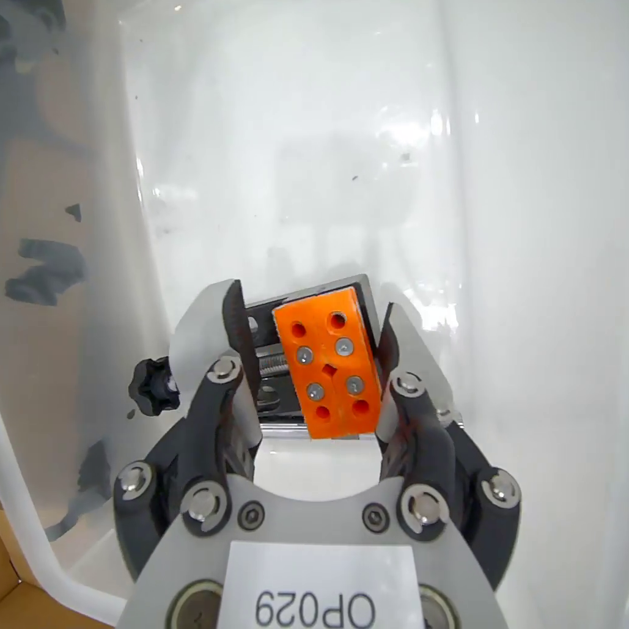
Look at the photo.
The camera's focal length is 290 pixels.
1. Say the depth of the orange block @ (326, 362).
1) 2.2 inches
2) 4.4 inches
2
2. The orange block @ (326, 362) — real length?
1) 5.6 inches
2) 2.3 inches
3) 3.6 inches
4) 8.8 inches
2
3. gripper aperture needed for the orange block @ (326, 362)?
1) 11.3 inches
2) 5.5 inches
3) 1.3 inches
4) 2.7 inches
3
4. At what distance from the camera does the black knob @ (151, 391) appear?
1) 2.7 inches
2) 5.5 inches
2
